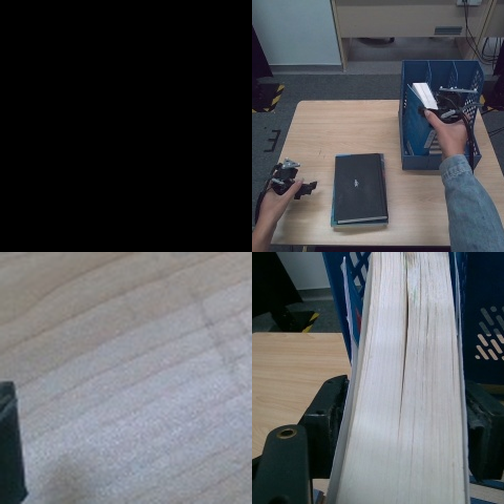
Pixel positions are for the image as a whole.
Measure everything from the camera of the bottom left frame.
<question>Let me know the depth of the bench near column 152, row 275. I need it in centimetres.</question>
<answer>14.4 centimetres</answer>
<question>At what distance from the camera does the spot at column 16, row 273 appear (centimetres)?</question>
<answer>14.7 centimetres</answer>
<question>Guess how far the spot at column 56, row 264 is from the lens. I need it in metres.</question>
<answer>0.147 metres</answer>
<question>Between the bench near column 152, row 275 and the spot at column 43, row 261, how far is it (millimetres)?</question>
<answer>33 millimetres</answer>
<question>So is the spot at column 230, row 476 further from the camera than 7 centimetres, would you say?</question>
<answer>yes</answer>
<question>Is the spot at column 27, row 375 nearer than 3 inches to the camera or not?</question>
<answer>no</answer>
